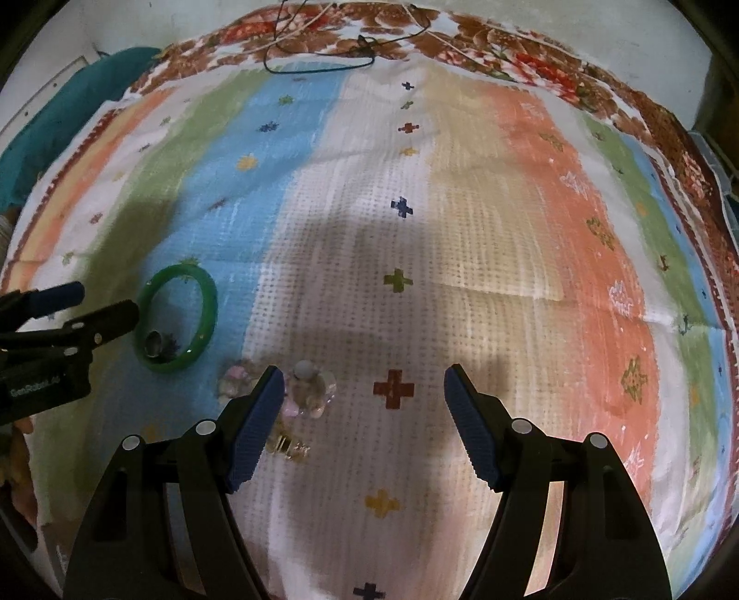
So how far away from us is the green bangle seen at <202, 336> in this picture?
144 millimeters
